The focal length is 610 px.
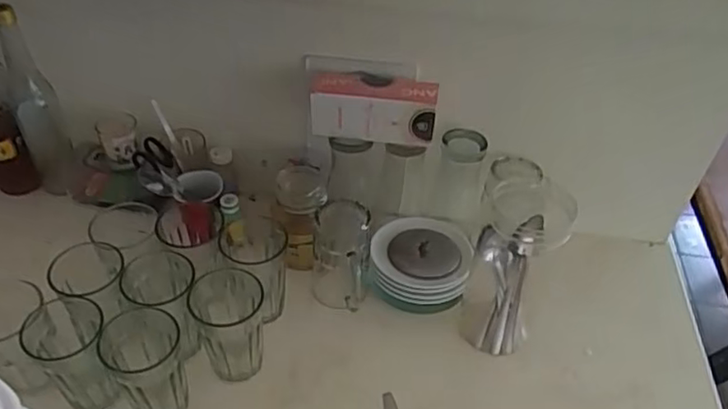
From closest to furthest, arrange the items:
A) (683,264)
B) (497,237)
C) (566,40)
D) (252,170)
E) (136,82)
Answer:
(497,237) → (566,40) → (136,82) → (252,170) → (683,264)

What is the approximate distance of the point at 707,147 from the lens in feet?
2.71

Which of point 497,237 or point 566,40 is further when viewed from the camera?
point 566,40

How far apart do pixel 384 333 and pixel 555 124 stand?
0.36m

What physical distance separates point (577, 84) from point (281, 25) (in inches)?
14.50

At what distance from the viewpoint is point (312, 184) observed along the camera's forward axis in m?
0.78

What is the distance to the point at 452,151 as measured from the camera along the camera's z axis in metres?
0.79

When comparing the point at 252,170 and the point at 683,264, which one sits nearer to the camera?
the point at 252,170

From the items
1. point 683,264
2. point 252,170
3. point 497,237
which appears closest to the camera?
point 497,237

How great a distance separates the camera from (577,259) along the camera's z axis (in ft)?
2.92

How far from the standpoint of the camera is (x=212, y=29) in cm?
74.4

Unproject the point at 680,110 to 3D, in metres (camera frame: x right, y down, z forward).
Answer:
(0.399, -0.117, 0.797)

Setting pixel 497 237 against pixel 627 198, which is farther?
pixel 627 198

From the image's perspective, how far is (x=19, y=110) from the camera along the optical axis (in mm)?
830

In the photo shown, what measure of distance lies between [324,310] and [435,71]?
331 mm

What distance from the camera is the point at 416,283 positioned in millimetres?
757

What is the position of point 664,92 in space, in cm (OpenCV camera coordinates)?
(37.1, -13.7, 78.4)

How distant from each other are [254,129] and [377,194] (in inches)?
7.59

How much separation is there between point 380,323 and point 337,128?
25.1 cm

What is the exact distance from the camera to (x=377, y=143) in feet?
2.54

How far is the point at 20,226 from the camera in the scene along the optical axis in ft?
2.99

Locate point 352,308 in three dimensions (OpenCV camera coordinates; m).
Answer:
(-0.015, 0.131, 0.756)

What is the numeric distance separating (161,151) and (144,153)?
0.94 inches
